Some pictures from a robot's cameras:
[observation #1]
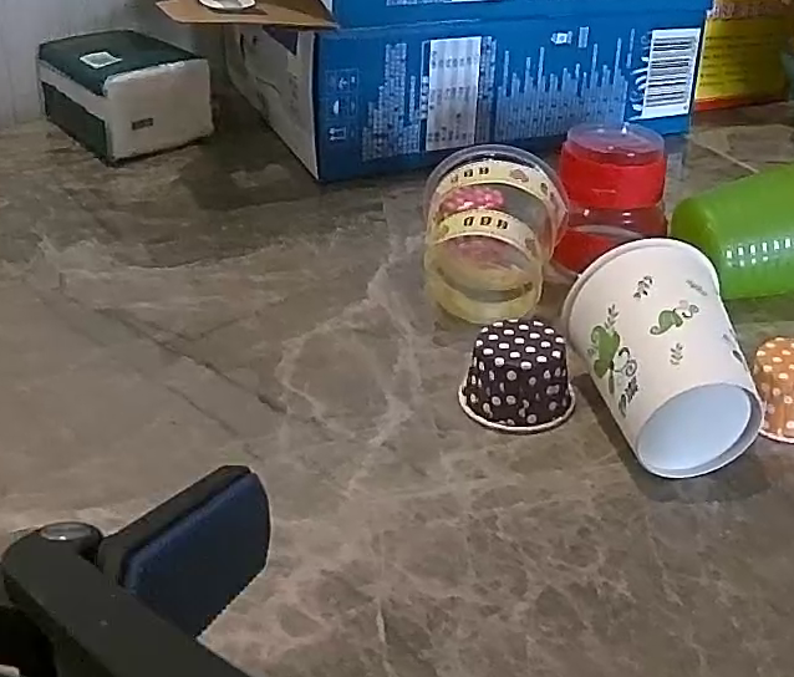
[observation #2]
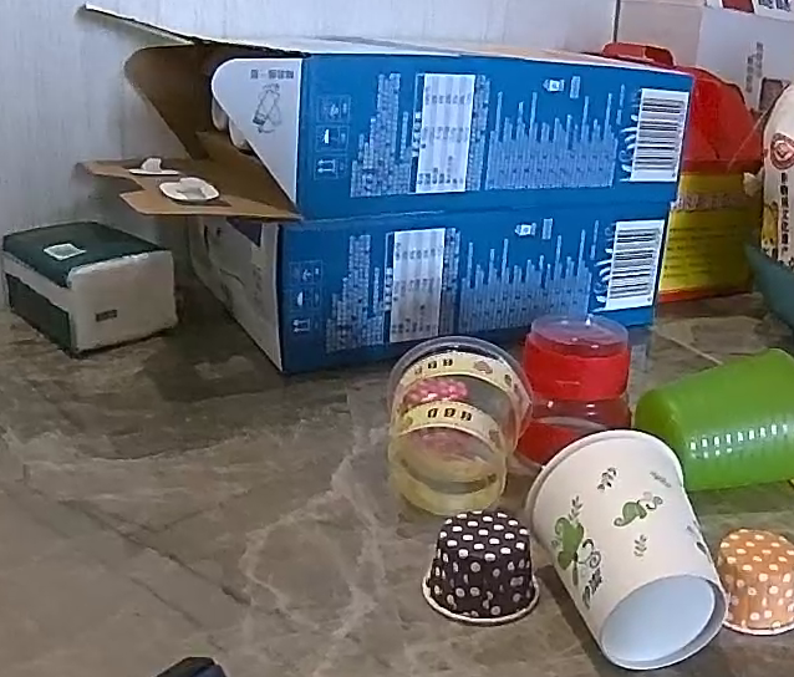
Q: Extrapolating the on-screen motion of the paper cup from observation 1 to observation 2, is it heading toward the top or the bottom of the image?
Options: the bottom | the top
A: the bottom
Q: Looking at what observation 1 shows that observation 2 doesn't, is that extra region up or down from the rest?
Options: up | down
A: down
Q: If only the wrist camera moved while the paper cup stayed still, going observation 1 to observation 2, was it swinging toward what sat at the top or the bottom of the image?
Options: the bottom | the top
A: the top
